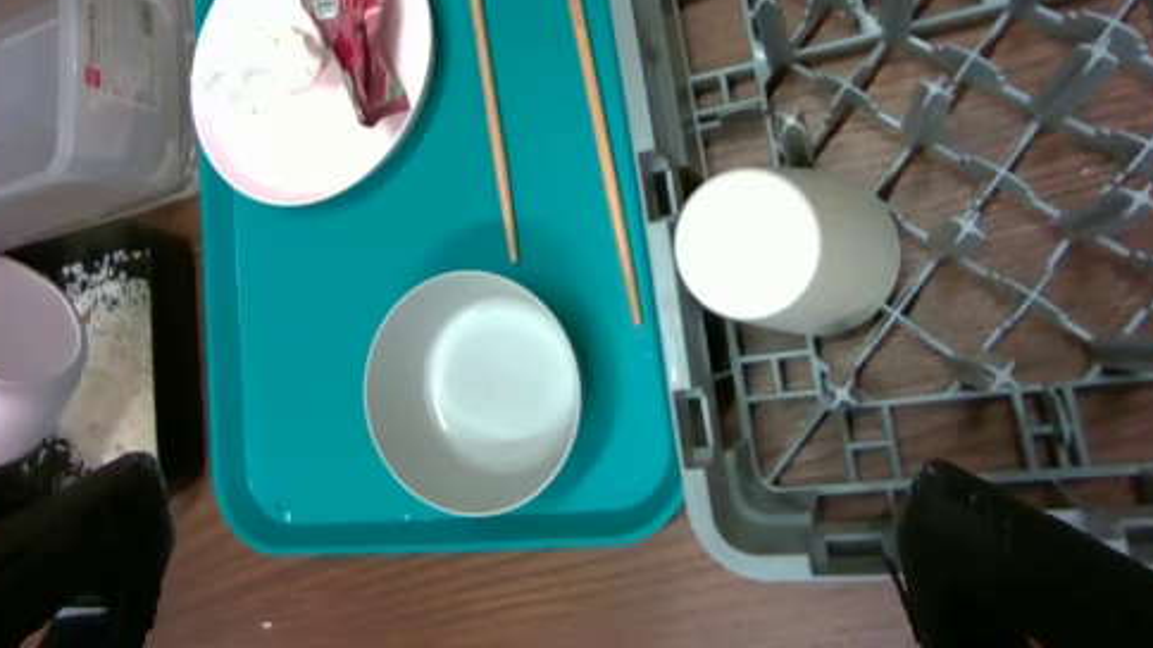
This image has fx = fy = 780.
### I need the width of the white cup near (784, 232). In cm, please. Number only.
5.9

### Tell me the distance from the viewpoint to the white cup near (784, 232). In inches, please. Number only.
10.9

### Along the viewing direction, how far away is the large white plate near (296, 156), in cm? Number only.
49.7

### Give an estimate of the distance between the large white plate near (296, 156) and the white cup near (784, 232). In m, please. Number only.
0.330

